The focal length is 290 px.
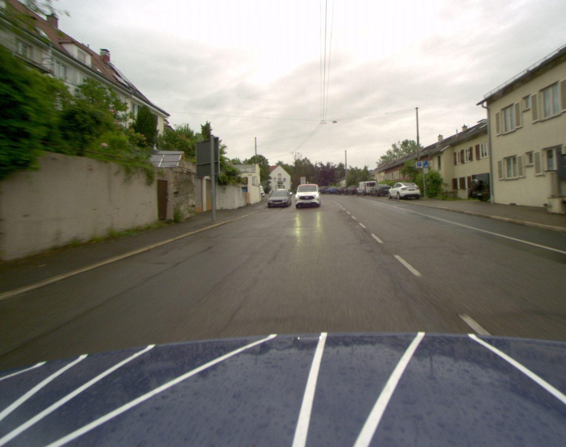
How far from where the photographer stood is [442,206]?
57.4ft

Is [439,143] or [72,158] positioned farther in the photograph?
[439,143]

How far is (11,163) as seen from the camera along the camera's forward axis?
7.15 m

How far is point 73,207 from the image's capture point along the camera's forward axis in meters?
9.37

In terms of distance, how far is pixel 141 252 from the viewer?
8.84m

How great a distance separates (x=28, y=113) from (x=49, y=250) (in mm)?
3509

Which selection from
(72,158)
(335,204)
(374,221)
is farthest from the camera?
(335,204)

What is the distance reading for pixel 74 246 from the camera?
30.6 ft

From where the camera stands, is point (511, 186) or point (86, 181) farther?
point (511, 186)

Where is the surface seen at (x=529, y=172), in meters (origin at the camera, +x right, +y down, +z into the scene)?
(12.55, -2.54, 12.73)

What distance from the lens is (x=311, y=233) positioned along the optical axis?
10.7 m

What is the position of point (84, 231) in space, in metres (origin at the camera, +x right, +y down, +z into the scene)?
(-5.85, 0.17, 9.80)

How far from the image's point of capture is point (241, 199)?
2596 cm

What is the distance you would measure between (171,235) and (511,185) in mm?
17181

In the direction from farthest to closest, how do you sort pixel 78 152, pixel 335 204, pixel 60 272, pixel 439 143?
pixel 439 143 → pixel 335 204 → pixel 78 152 → pixel 60 272

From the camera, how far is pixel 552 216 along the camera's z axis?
10.1 m

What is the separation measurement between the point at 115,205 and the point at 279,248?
6.36m

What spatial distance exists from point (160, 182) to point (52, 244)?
18.8ft

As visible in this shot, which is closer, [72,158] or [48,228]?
[48,228]

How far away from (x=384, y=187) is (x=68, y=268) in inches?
1192

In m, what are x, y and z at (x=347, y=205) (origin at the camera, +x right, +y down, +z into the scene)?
(5.77, -1.58, 24.33)

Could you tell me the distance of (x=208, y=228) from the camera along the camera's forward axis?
13661 millimetres

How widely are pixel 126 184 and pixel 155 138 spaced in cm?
2037
